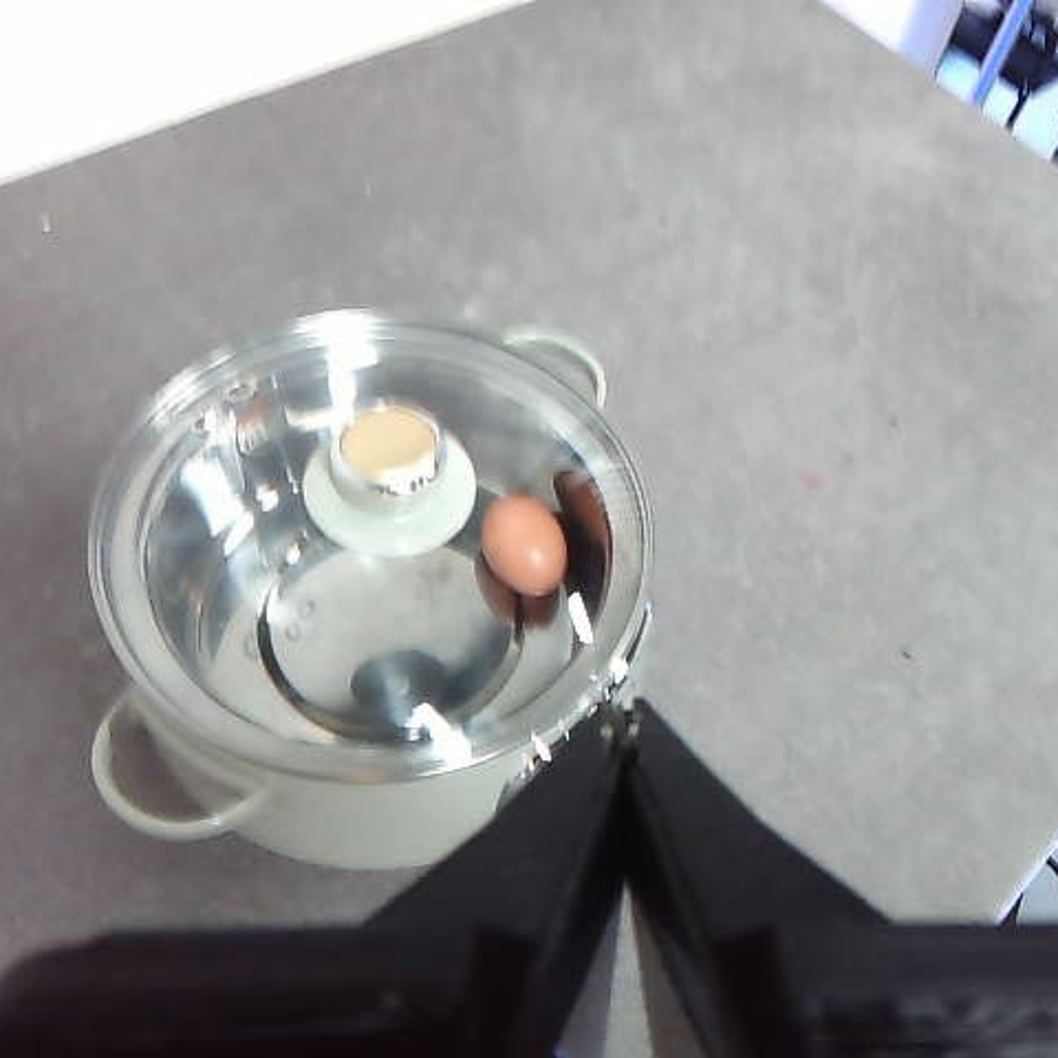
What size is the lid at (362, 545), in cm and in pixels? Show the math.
Physical size ~ 24.1 cm
Edge pixels: (91, 545), (649, 545)
Size in the image = 649 - 91 = 558 px
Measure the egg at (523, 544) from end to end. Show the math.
Physical size ~ 5.3 cm
Edge pixels: (523, 494), (523, 594)
Size in the image = 594 - 494 = 100 px
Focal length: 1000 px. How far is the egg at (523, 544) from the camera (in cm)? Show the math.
Distance = focal length * physical size / size in the image = 1000 * 5.3 / 100 = 53.0 cm
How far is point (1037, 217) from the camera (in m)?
0.872
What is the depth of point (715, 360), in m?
0.723
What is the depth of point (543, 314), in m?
0.721
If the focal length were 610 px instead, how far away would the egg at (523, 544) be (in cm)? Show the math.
Distance = focal length * physical size / size in the image = 610 * 5.3 / 100 = 32.3 cm
